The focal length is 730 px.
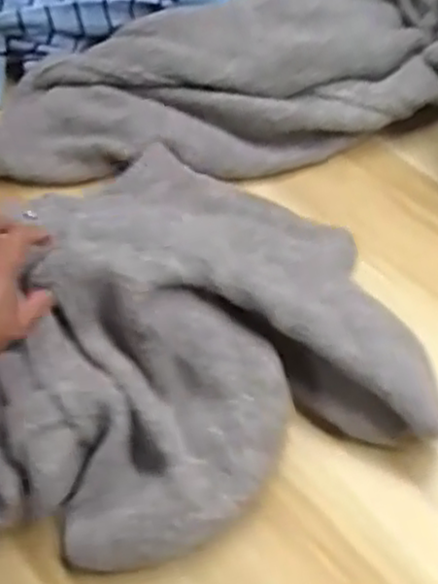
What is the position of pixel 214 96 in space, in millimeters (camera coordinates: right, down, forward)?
(-4, -216, 822)

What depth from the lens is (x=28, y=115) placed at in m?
0.877

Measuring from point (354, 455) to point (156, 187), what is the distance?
34.5 centimetres

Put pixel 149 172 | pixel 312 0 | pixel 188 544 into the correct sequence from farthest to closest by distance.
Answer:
1. pixel 312 0
2. pixel 149 172
3. pixel 188 544

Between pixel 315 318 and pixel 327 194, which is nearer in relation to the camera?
pixel 315 318

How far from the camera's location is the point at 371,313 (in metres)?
0.619

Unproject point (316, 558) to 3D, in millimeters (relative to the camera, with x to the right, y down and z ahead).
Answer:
(82, 223, 598)

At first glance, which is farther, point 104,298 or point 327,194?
point 327,194

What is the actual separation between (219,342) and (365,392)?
134 mm

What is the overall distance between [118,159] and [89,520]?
405 millimetres

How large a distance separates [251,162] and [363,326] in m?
0.287

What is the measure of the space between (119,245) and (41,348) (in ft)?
0.382

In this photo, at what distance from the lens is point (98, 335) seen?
2.121ft

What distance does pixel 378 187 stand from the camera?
810mm

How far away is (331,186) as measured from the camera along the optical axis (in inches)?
32.27

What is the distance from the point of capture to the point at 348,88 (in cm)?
84.9

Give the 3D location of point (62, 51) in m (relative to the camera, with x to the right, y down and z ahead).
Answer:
(-0.186, -0.286, 0.902)

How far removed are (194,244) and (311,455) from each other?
0.215 meters

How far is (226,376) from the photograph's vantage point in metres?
0.639

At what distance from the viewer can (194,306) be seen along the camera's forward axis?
2.098ft

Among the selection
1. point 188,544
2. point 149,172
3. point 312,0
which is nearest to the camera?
point 188,544

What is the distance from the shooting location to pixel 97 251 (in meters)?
0.646
